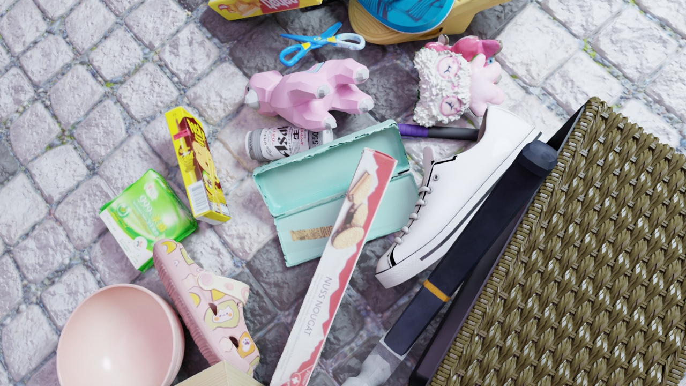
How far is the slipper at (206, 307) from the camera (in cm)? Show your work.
Edge pixels: (179, 243), (251, 377)
Actual size across the view ≈ 18.2 cm
Size in the image = sqrt((251 - 179)^2 + (377 - 243)^2) = 152 px
Focal length ≈ 490 px
Depth = focal length * actual size / size in the image = 490 * 18.2 / 152 = 58.7 cm
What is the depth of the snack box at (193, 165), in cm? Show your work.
Edge pixels: (178, 106), (214, 225)
Actual size across the view ≈ 16.0 cm
Size in the image = sqrt((214 - 178)^2 + (225 - 106)^2) = 124 px
Depth = focal length * actual size / size in the image = 490 * 16.0 / 124 = 63.2 cm
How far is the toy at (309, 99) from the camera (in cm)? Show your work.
Edge pixels: (244, 99), (369, 76)
Actual size across the view ≈ 15.9 cm
Size in the image = sqrt((369 - 244)^2 + (99 - 76)^2) = 127 px
Depth = focal length * actual size / size in the image = 490 * 15.9 / 127 = 61.3 cm
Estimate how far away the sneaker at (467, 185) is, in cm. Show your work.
Edge pixels: (510, 111), (376, 278)
Actual size across the view ≈ 24.0 cm
Size in the image = sqrt((510 - 376)^2 + (278 - 111)^2) = 214 px
Depth = focal length * actual size / size in the image = 490 * 24.0 / 214 = 55.0 cm
